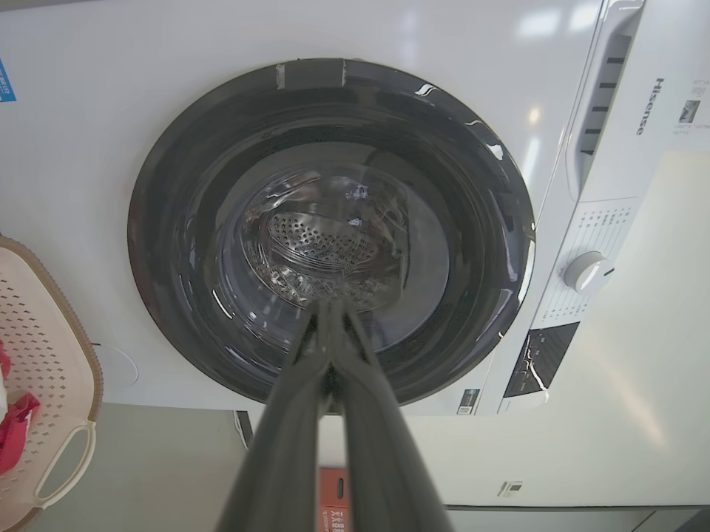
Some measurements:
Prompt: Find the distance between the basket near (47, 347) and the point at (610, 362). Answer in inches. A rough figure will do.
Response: Roughly 45 in

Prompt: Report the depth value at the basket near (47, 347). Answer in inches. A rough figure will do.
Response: Roughly 18 in

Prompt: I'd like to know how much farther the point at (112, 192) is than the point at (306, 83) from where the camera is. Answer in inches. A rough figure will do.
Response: Roughly 3 in

